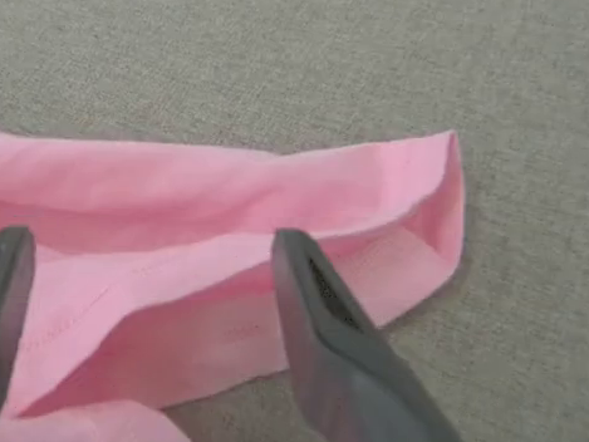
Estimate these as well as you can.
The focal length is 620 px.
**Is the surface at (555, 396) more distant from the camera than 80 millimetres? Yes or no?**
Yes

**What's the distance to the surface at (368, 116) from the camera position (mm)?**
224 millimetres

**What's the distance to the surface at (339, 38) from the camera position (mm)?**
249 millimetres

